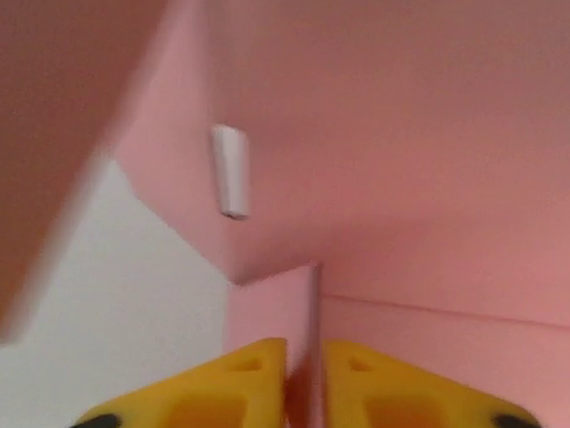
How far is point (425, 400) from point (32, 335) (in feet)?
0.589

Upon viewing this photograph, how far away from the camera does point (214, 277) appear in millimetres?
189

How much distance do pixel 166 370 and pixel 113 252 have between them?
0.049m

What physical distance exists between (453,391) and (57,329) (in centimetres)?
17.3

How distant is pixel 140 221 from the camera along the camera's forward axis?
198mm

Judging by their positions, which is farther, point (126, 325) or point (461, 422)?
point (126, 325)

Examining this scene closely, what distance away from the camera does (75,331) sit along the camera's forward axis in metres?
0.200

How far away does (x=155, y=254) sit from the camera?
0.196 metres

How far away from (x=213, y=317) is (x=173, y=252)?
0.095ft

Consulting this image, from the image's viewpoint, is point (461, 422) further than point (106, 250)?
No

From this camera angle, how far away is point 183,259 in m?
0.193

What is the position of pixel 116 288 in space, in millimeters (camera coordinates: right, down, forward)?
(-65, 29, 198)

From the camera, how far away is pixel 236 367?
82mm

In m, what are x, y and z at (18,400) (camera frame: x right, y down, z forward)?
(-0.103, 0.072, 0.202)

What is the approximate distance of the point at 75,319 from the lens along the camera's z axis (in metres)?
0.200

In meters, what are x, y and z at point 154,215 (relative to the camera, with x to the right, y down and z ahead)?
(-0.050, 0.001, 0.196)

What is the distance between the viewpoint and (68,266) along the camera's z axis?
0.669ft

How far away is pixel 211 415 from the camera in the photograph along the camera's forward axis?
7.5cm
